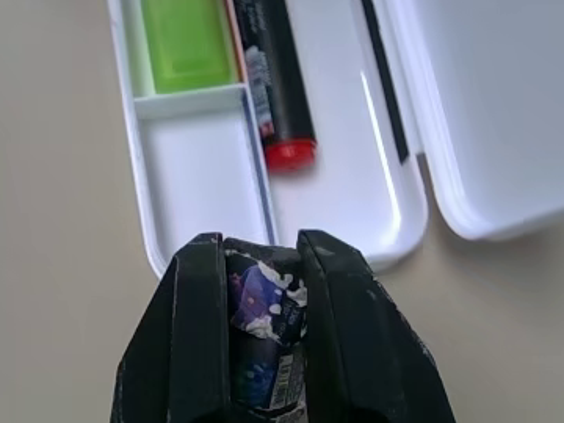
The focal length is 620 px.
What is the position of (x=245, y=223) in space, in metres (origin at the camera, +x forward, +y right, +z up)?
(0.193, -0.012, -0.004)

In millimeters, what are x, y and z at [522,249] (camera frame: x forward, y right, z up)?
(211, 78, -13)

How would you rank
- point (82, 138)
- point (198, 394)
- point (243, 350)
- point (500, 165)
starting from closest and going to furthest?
point (198, 394) → point (243, 350) → point (500, 165) → point (82, 138)

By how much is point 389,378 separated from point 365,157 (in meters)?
0.13

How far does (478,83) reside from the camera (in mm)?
179

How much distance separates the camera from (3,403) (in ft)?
0.57

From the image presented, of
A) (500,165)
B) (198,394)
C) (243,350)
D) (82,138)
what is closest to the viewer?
(198,394)

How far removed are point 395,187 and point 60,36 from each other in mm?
122

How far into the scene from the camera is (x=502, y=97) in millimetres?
172

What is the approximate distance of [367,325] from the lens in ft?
0.30

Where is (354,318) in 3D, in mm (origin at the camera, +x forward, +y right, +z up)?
(93, 11, -16)

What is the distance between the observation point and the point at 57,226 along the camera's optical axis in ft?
0.62

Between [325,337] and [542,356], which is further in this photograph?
[542,356]

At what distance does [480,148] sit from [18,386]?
0.492 feet

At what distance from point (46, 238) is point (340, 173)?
0.10 m

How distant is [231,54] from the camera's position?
0.20 metres

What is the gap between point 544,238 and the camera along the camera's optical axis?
214 millimetres

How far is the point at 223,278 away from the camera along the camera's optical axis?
10.2 cm

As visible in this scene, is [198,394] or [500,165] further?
[500,165]

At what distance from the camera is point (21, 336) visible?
0.18 metres

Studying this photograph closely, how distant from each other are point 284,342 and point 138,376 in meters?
0.03

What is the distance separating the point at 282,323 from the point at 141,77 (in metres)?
0.12
